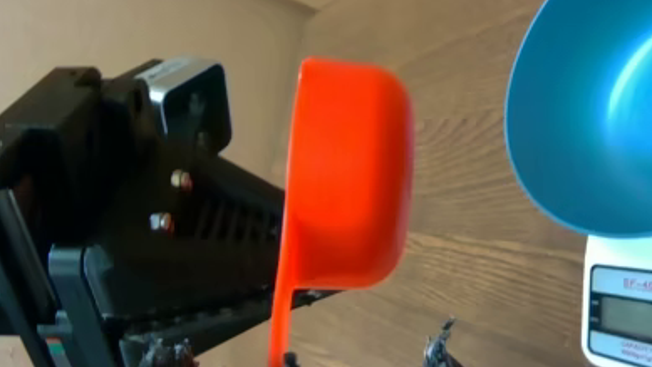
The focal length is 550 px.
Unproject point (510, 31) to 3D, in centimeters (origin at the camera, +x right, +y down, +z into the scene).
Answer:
(17.0, -14.1, 50.5)

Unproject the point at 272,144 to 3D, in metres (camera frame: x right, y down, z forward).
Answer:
(-0.099, -0.072, 1.002)

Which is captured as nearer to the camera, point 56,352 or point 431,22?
point 56,352

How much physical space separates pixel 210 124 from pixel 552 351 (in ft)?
0.976

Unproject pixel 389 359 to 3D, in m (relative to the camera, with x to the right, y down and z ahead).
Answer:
(0.064, 0.176, 0.549)

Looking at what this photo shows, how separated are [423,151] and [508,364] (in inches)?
9.48

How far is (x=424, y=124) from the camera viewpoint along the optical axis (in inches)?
23.32

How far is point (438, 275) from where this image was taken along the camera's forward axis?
51.4 cm

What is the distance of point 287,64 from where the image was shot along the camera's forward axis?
0.991 meters

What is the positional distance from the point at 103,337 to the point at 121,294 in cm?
1.7

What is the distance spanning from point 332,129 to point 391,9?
649 mm

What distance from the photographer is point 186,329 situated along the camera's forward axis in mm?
149

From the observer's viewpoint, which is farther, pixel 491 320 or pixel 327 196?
pixel 491 320

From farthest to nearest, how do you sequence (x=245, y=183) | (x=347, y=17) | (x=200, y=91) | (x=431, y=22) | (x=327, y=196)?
(x=347, y=17) > (x=431, y=22) > (x=200, y=91) > (x=245, y=183) > (x=327, y=196)

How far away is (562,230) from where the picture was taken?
40.3 centimetres

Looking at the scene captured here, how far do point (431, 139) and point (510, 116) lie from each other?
0.805 feet

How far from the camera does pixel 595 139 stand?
33.5cm

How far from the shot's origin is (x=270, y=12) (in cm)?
96.2

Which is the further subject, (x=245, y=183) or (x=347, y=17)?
(x=347, y=17)

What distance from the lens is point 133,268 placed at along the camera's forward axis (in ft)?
0.439

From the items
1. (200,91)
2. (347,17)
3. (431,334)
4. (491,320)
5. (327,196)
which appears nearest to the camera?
(327,196)

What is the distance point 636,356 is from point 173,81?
0.296m

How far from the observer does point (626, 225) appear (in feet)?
0.891
